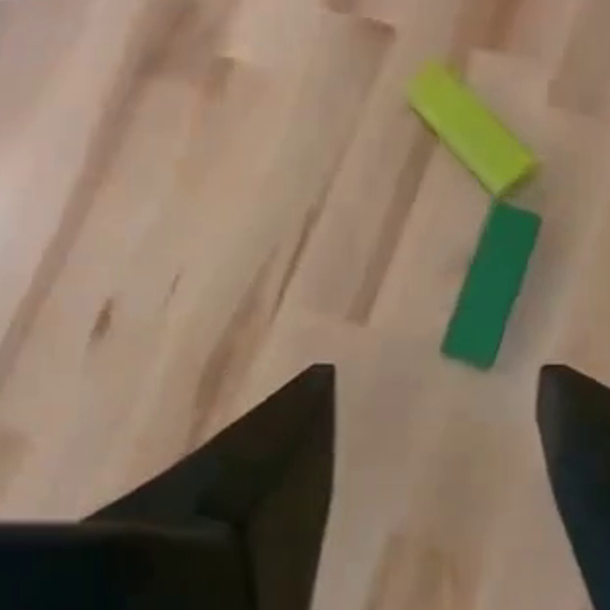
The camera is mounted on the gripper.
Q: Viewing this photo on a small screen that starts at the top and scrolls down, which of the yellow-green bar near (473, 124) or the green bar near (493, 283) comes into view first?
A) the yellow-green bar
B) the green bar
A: A
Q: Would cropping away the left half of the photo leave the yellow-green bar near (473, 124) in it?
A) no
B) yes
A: B
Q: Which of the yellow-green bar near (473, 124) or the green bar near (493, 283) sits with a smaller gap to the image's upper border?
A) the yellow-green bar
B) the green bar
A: A
